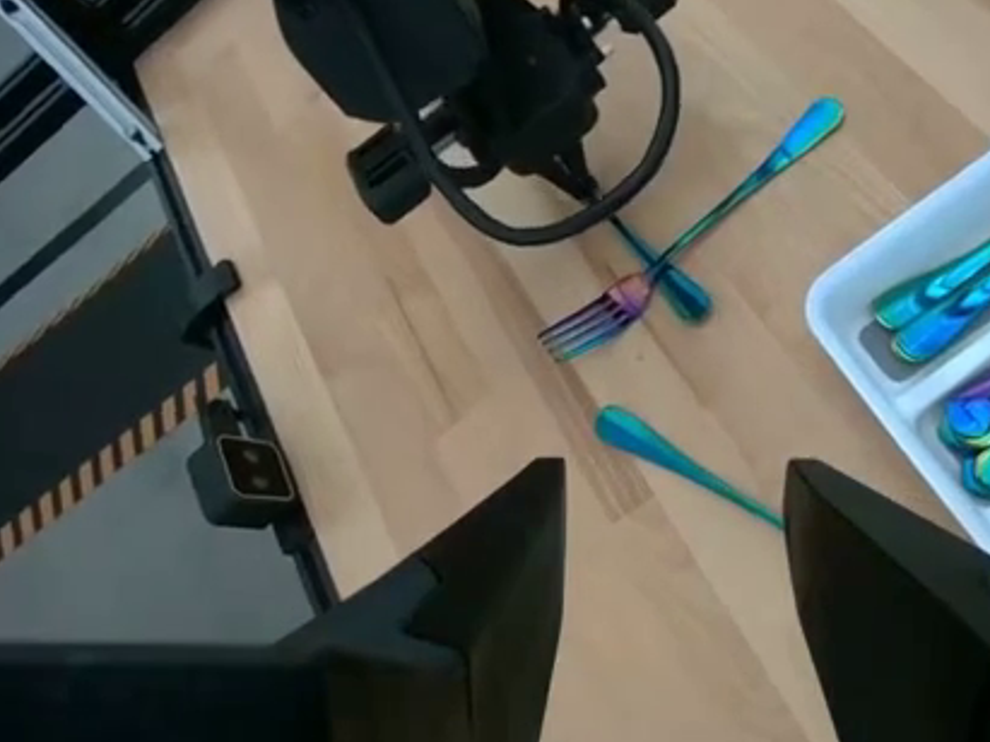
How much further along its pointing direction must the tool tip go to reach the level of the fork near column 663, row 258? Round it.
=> 13 in.
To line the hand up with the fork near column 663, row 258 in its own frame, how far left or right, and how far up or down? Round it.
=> 1 in right / 2 in down.
